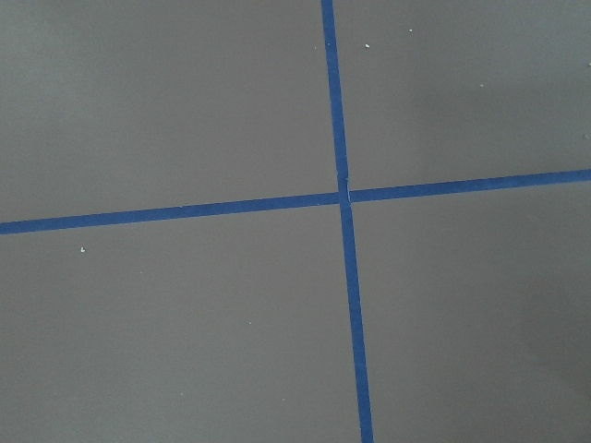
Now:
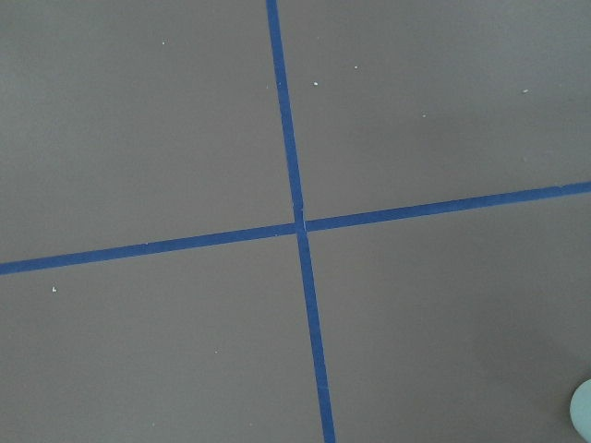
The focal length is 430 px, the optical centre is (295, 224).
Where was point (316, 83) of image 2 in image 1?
[367, 45]
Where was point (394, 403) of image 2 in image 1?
[435, 386]
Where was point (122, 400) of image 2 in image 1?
[149, 368]
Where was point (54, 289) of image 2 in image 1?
[82, 249]
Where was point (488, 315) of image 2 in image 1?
[539, 299]
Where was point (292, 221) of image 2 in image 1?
[335, 190]
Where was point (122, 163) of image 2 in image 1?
[158, 121]
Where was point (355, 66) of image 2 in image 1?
[411, 29]
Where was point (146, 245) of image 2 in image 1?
[181, 208]
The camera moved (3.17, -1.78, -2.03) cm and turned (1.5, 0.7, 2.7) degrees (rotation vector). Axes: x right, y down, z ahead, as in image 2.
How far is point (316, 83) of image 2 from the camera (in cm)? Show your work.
In image 1: (367, 45)
Lens distortion: small
With the camera's turn undone = (367, 45) rotated by (-1.5, -0.7, -2.7) degrees = (353, 55)
Parallax in x = 353 − 316 = 37 px
Pixels from centre = 353 − 295 = 58 px
Depth = (focal length × move right − pixels from centre × move ahead) ÷ parallax = (430 × 3.17 − 58 × (-2.03)) ÷ 37 = (1363.1 − (-117.74)) ÷ 37 = 1480.84 ÷ 37 = 40.0 cm
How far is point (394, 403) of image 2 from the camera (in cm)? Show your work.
In image 1: (435, 386)
Lens distortion: small
With the camera's turn undone = (435, 386) rotated by (-1.5, -0.7, -2.7) degrees = (438, 392)
Parallax in x = 438 − 394 = 44 px
Pixels from centre = 438 − 295 = 143 px
Depth = (focal length × move right − pixels from centre × move ahead) ÷ parallax = (430 × 3.17 − 143 × (-2.03)) ÷ 44 = (1363.1 − (-290.29)) ÷ 44 = 1653.39 ÷ 44 = 37.6 cm
